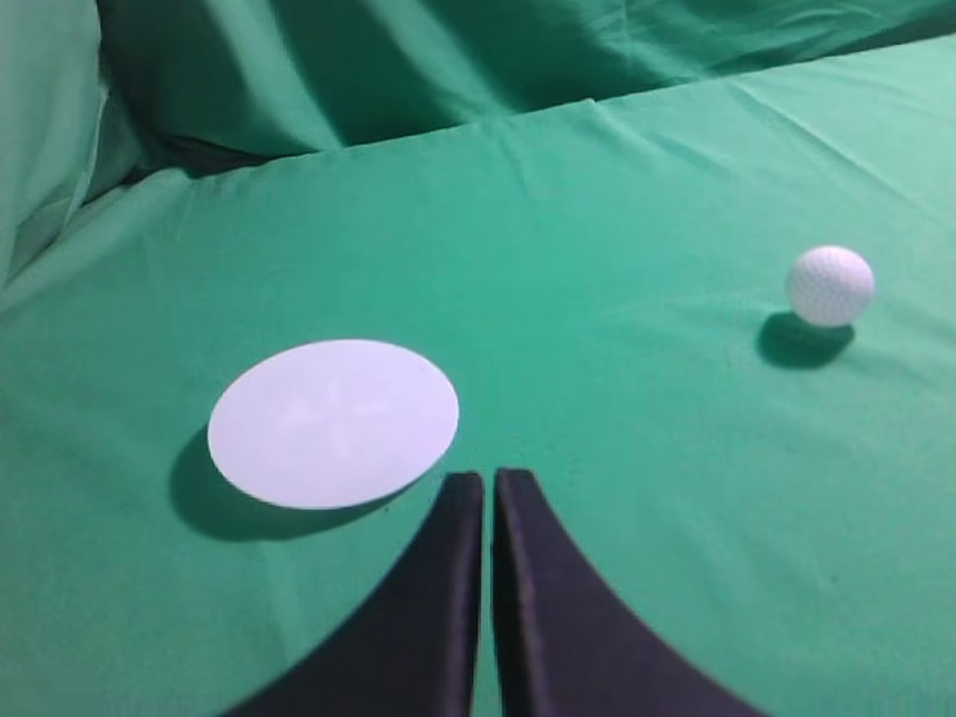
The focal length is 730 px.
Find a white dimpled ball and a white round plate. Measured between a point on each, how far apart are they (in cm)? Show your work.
White dimpled ball: pixel (831, 284), depth: about 35.5 cm
White round plate: pixel (330, 424), depth: about 35.8 cm
Gap in the image plane: about 25.0 cm
Depth gap = 35.8 - 35.5 = 0.3 cm
Total distance = sqrt(gap in the image plane^2 + depth gap^2) = sqrt(25.0^2 + 0.3^2) = 25.0 cm
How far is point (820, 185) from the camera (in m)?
0.506
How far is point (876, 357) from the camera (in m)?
0.353
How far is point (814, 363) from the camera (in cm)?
35.6
